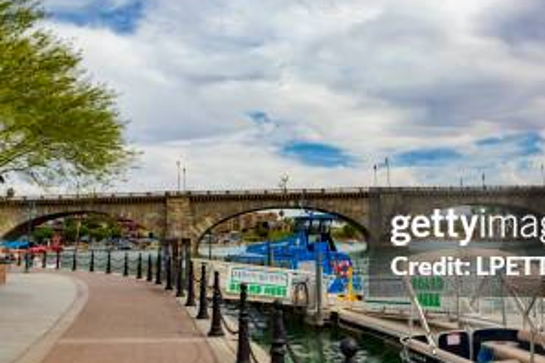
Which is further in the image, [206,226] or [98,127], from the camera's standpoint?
[206,226]

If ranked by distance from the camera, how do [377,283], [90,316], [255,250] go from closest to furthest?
1. [90,316]
2. [377,283]
3. [255,250]

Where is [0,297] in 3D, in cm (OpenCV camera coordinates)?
(-865, 365, 2010)

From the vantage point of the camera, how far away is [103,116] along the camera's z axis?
793 inches

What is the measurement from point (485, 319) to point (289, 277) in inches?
319

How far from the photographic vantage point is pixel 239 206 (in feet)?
217

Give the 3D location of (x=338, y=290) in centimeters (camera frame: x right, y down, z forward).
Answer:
(270, 440, 2599)

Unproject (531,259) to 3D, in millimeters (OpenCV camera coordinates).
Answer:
(3246, 957, 7931)

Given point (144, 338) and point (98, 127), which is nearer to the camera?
point (144, 338)

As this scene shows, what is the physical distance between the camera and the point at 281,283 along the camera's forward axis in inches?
903

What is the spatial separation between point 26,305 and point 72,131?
17.3ft

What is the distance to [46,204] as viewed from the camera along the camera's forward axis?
61.4 m

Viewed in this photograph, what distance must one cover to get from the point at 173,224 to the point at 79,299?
44.0 m

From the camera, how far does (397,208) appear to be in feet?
232

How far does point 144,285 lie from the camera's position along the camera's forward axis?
26830mm

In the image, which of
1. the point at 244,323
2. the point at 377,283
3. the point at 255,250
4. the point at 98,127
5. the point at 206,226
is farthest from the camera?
the point at 206,226

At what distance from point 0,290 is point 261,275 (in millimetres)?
9358

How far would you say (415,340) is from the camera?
477 inches

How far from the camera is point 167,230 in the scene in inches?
2536

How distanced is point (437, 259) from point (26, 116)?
487 inches

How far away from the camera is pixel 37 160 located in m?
19.4

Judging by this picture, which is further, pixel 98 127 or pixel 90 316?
pixel 98 127

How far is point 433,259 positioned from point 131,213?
57158 mm
